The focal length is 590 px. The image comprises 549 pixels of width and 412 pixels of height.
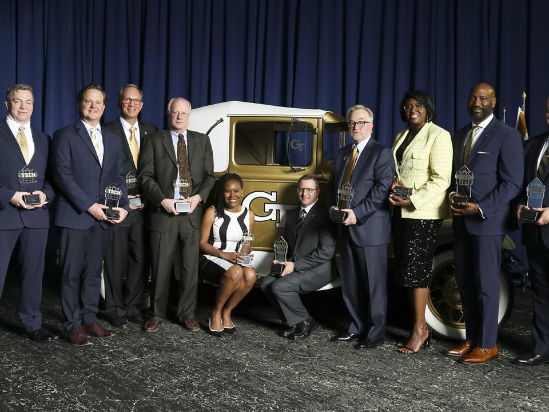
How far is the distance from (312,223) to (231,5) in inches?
171

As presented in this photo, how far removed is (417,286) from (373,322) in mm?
444

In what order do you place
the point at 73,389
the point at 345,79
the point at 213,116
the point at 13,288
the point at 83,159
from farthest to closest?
the point at 345,79
the point at 13,288
the point at 213,116
the point at 83,159
the point at 73,389

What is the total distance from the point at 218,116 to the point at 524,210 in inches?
104

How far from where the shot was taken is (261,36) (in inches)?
307

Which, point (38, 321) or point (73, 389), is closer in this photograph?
point (73, 389)

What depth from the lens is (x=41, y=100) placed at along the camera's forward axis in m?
8.53

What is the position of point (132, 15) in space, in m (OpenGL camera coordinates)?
(-1.97, 2.64, -8.30)

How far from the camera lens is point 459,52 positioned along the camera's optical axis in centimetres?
719

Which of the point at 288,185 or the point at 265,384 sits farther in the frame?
the point at 288,185

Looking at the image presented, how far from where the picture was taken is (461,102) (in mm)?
7257

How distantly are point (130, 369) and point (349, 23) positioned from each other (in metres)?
5.25

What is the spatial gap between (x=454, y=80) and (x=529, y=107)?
936 mm

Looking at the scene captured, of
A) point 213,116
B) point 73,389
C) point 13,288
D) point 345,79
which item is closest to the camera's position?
point 73,389

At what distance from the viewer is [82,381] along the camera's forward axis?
3.73 meters

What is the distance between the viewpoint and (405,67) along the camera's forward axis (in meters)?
7.36

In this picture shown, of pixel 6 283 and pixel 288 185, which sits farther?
pixel 6 283

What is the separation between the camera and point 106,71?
835cm

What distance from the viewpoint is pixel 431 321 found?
474cm

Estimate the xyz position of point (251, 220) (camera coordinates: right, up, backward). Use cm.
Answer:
(-19, -12, -486)

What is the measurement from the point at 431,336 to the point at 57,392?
2.70m

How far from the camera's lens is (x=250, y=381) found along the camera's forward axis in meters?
3.79

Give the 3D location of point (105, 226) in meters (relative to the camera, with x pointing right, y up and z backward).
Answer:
(-1.29, -0.16, -4.56)
